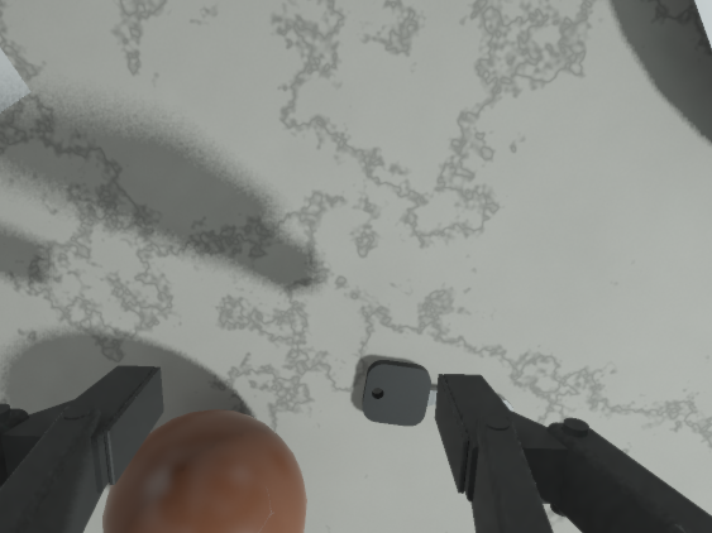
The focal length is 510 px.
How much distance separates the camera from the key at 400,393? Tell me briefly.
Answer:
About 16.7 centimetres from the camera.
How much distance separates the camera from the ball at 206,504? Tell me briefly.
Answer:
About 12.3 centimetres from the camera.
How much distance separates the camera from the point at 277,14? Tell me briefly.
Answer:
About 14.4 centimetres from the camera.
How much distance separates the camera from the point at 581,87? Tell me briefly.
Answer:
About 15.0 centimetres from the camera.
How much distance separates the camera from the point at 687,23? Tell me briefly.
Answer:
About 14.6 centimetres from the camera.
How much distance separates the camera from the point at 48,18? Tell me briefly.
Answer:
About 14.3 centimetres from the camera.
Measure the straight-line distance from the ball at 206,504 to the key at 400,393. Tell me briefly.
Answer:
About 6.9 centimetres apart.
